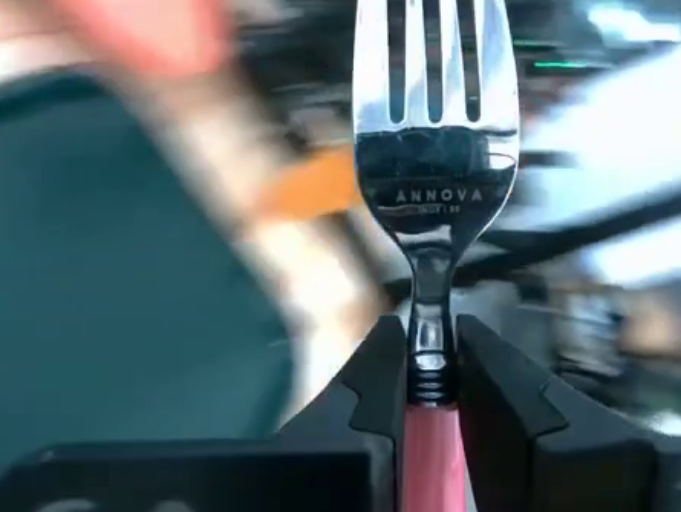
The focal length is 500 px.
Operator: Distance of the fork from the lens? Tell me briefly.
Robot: The scene depth at the fork is 9.6 cm.
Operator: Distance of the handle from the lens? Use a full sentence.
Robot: The estimated depth of the handle from the camera is 9.2 cm.
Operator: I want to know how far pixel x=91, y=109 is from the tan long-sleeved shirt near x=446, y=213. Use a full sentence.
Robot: I can't answer that: there isn't a tan long-sleeved shirt in the photo.
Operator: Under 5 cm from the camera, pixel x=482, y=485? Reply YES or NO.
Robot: NO.
